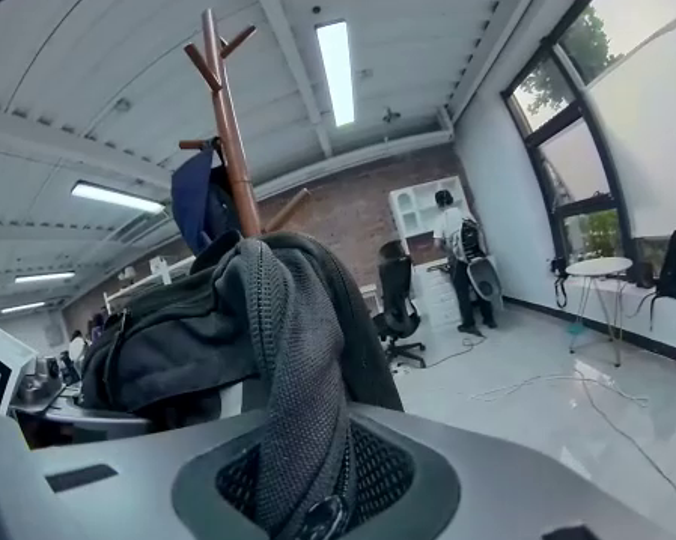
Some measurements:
Estimate depth: the point at x=390, y=342.
A: 16.7 ft
B: 7.1 ft
C: 10.8 ft
B: 7.1 ft
How far is the point at x=417, y=224 from where the picture was taken?
A: 14.6 ft
B: 10.1 ft
C: 7.0 ft
B: 10.1 ft
the depth at the point at x=386, y=304?
A: 6.3 ft
B: 13.8 ft
A: 6.3 ft
Guess how far the point at x=458, y=318 is from the lens.
A: 2.2 ft
B: 1.1 ft
C: 8.8 ft
D: 4.4 ft
C: 8.8 ft
which is nearer, the point at x=482, y=205 or the point at x=231, y=134
A: the point at x=482, y=205
B: the point at x=231, y=134
B: the point at x=231, y=134
Quick one: depth of the point at x=301, y=439?
A: 0.4 ft
B: 0.2 ft
C: 0.6 ft
B: 0.2 ft
